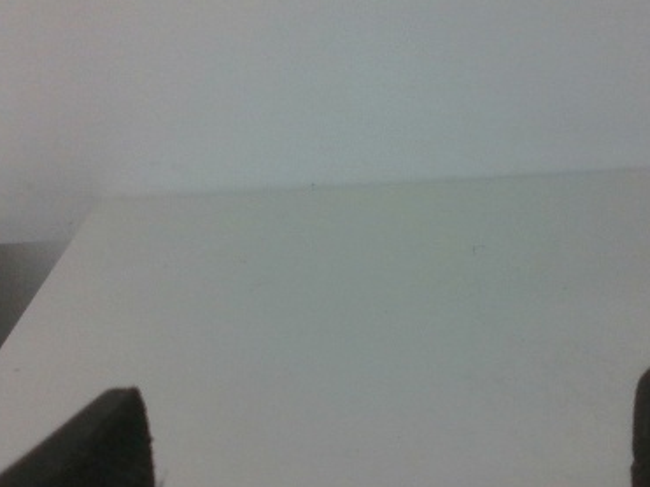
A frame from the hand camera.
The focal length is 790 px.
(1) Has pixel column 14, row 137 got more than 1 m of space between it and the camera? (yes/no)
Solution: No.
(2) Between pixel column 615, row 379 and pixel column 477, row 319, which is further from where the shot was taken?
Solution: Pixel column 477, row 319.
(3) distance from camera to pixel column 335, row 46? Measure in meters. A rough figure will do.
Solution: ~0.61 m.
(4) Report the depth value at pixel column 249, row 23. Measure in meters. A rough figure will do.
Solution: ~0.60 m.
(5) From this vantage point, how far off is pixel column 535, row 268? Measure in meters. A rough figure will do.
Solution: ~0.51 m.
